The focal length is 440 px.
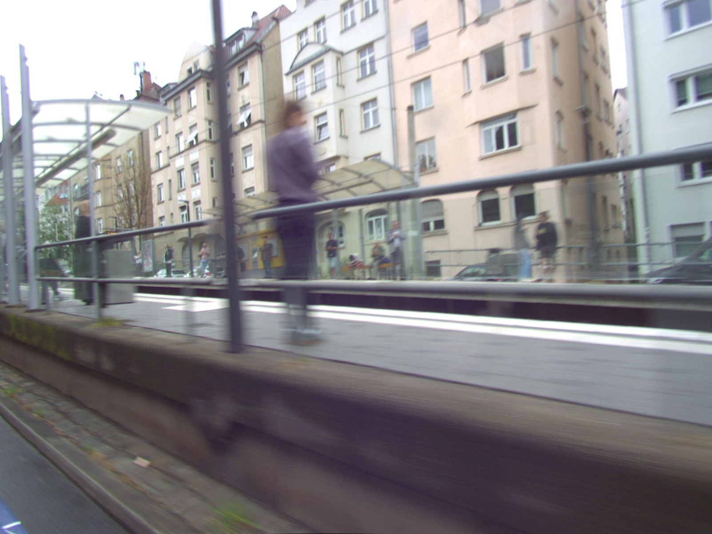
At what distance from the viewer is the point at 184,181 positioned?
39343mm

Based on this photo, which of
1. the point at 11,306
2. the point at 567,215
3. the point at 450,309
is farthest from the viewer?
the point at 567,215

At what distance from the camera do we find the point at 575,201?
22.7 m

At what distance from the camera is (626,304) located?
8.81m

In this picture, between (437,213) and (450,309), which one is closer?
(437,213)

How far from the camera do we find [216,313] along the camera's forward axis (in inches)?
191

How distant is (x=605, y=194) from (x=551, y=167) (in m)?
29.8

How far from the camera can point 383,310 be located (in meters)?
13.2

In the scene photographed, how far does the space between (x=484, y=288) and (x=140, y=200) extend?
4275cm

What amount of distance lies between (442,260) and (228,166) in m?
1.67

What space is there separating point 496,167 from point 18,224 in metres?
7.83

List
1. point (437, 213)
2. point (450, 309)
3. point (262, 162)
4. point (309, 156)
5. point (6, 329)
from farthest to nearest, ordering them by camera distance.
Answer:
point (450, 309) > point (6, 329) > point (262, 162) > point (309, 156) > point (437, 213)

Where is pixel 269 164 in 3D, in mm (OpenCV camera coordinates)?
(-617, -713, 3137)

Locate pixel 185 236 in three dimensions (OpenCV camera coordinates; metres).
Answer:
(-15.59, -2.68, 39.61)

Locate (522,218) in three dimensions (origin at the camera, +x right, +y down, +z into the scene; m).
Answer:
(4.22, -1.21, 11.63)

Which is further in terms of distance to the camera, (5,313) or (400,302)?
(400,302)

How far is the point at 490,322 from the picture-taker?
143 inches

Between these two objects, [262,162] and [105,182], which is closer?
[262,162]

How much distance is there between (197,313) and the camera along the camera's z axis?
4.91 metres

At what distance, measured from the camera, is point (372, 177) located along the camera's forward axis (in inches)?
553

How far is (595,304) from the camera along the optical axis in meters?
9.10

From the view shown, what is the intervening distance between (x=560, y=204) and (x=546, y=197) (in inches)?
29.3

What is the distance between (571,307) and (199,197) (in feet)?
112
